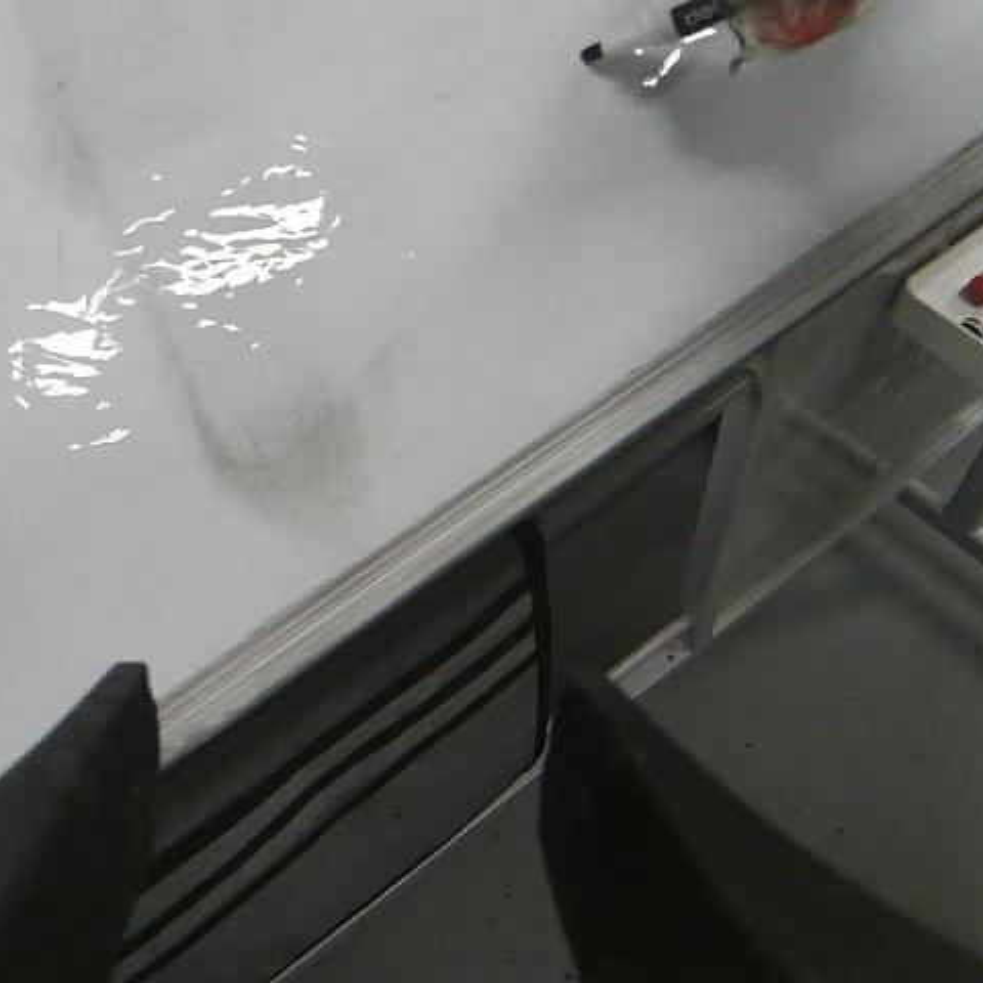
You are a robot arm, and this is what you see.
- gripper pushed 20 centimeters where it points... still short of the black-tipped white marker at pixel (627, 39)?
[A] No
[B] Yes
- [B] Yes
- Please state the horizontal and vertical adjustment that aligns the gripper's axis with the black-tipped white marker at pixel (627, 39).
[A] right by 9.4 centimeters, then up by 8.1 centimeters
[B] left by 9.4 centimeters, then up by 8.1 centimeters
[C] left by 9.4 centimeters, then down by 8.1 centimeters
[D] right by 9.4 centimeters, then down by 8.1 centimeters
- [A] right by 9.4 centimeters, then up by 8.1 centimeters
